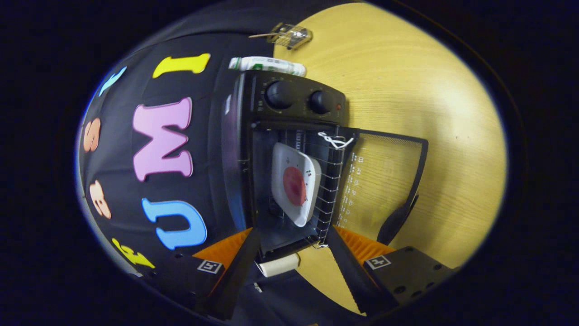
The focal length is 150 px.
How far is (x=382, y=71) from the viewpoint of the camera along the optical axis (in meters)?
0.16

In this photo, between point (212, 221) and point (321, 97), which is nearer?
point (321, 97)

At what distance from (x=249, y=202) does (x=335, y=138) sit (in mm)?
152

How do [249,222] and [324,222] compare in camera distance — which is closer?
[249,222]

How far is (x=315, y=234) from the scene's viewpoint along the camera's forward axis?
0.27 m

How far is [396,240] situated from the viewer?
0.19 m

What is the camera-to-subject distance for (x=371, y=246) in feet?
0.30

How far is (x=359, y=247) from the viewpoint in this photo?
0.09 m

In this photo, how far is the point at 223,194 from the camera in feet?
1.98

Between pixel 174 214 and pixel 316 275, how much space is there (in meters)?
0.66

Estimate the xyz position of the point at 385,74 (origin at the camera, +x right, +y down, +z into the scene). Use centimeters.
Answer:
(15.0, -17.9, 15.7)

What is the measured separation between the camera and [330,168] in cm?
22.5

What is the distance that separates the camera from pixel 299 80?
14.6 cm

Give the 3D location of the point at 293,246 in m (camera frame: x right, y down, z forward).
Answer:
(0.000, 0.161, 0.237)

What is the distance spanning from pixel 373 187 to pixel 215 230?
711 mm

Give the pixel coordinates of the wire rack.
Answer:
(329, 181)

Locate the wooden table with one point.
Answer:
(434, 90)

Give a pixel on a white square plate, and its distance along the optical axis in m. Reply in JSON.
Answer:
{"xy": [296, 154], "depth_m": 0.246}

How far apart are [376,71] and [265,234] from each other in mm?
401

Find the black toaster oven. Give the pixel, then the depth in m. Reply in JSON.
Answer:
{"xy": [289, 118], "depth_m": 0.159}

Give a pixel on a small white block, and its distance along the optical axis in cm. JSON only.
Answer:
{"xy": [278, 266], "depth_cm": 37.8}

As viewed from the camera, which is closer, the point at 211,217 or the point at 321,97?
the point at 321,97
